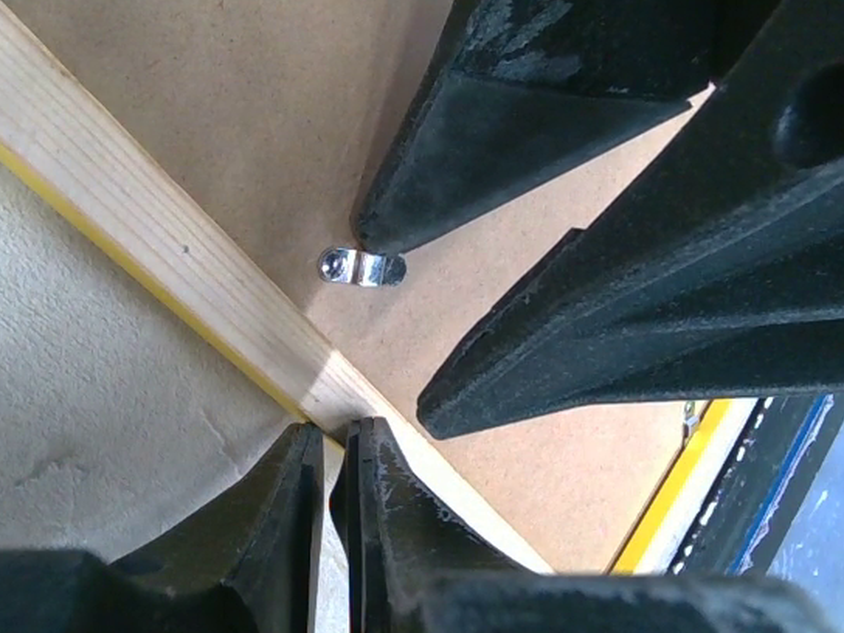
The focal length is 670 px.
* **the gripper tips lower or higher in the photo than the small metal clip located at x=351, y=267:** lower
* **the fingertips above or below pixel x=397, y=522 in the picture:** above
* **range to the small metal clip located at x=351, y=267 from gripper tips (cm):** 3.7
